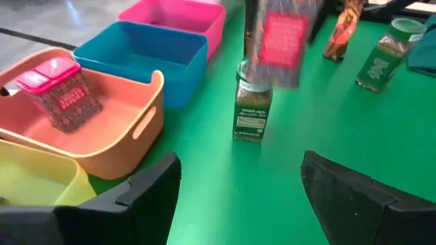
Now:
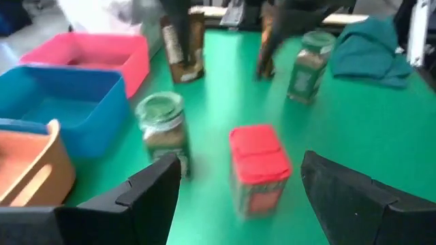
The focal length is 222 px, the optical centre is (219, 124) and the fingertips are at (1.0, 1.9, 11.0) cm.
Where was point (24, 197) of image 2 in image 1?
[137, 133]
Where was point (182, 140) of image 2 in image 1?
[268, 103]
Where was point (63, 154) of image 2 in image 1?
[161, 102]
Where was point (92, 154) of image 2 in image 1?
[178, 106]
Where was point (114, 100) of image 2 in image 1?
[198, 62]
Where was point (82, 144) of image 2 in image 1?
[171, 96]
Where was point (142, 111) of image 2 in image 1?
[242, 72]
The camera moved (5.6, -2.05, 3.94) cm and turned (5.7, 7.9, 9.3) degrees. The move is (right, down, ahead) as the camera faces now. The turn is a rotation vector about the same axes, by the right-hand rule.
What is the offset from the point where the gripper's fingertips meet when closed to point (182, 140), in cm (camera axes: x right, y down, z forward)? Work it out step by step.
In image 1: (268, 103)
Lens distortion: small
With the camera's turn undone = (268, 103) rotated by (-5.7, -7.9, -9.3) degrees = (234, 120)
Parallax in x = 234 − 182 = 52 px
Pixels from centre = 234 − 219 = 15 px
Depth = (focal length × move right − pixels from centre × move ahead) ÷ parallax = (222 × 5.6 − 15 × 3.94) ÷ 52 = (1243.2 − 59.1) ÷ 52 = 1184.1 ÷ 52 = 22.8 cm
Right of the camera = (x − centre x) × depth ÷ focal length = (182 − 219) × 22.8 ÷ 222 = -3.8 cm
Down from the camera = (y − centre y) × depth ÷ focal length = (140 − 124) × 22.8 ÷ 222 = 1.6 cm
Offset = (right, down, depth) − fingertips = (-3.8, 1.6, 22.8) − (1.0, 1.9, 11.0) = (-4.8, -0.3, 11.8) cm
Between the fingers? no
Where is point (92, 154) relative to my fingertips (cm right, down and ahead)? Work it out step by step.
In image 1: (178, 106)
Lens distortion: small
With the camera's turn undone = (178, 106) rotated by (-5.7, -7.9, -9.3) degrees = (145, 137)
Parallax in x = 145 − 92 = 53 px
Pixels from centre = 145 − 219 = -74 px
Depth = (focal length × move right − pixels from centre × move ahead) ÷ parallax = (222 × 5.6 − (-74) × 3.94) ÷ 53 = (1243.2 − (-291.56)) ÷ 53 = 1534.76 ÷ 53 = 29.0 cm
Right of the camera ≈ -16.9 cm
Down from the camera ≈ 3.9 cm
Offset = (right, down, depth) − fingertips = (-16.9, 3.9, 29.0) − (1.0, 1.9, 11.0) = (-17.9, 2.0, 18.0) cm
Between the fingers? no
